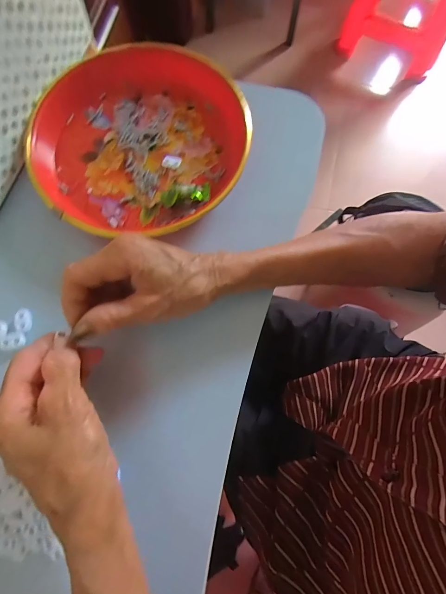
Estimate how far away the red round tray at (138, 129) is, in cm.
30.8
